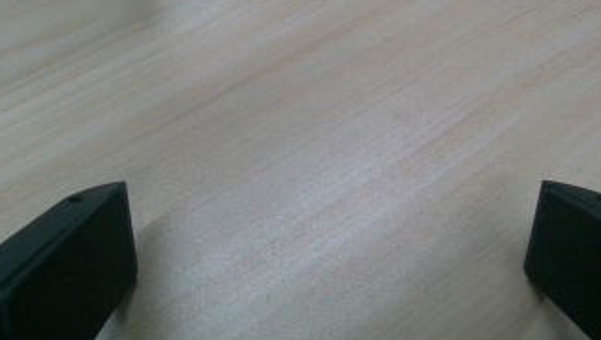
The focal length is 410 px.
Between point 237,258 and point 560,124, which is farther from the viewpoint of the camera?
point 560,124

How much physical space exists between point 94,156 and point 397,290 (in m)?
0.101

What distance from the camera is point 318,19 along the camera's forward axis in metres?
0.159

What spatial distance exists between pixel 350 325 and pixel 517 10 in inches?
5.57

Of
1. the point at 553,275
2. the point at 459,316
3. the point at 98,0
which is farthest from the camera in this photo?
the point at 98,0

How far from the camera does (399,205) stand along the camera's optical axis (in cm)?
12.6

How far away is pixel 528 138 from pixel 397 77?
0.049 meters

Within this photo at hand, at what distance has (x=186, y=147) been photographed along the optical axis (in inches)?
5.18

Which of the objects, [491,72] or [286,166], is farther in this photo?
[491,72]

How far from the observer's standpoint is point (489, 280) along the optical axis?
117 millimetres

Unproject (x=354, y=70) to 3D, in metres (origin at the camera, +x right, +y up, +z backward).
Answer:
(0.019, 0.036, -0.149)

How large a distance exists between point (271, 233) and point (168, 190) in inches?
1.38

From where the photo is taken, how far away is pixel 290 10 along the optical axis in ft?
0.526

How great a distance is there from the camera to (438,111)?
14.2 centimetres

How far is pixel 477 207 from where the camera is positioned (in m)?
0.127

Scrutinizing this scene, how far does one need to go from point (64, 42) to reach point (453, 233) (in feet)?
0.496

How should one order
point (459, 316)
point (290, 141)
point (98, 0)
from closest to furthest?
point (459, 316) < point (290, 141) < point (98, 0)

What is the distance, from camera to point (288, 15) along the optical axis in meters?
0.159

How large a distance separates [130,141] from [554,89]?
15.0 cm

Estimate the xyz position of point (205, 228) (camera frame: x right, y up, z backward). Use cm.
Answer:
(-2.8, -1.7, -12.0)

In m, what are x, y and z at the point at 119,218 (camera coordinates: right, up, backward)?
(-0.036, -0.010, -0.081)

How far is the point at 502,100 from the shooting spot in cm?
14.5
